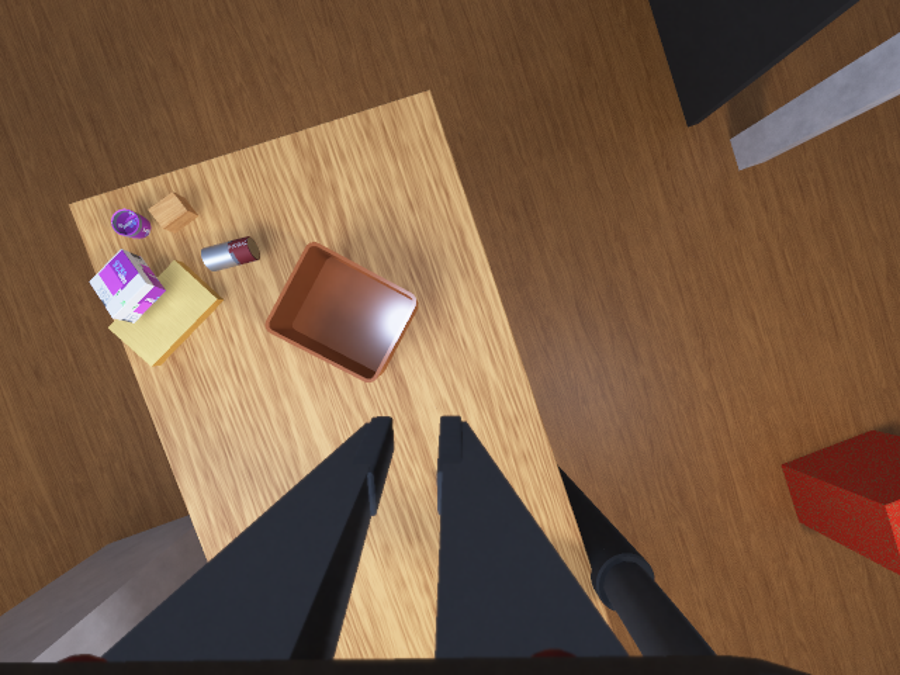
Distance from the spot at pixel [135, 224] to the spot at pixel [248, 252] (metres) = 0.17
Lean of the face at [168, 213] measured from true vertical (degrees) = 89
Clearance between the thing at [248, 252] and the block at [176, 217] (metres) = 0.05
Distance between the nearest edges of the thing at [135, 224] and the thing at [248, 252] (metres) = 0.09
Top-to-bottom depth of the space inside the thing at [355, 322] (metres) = 0.07
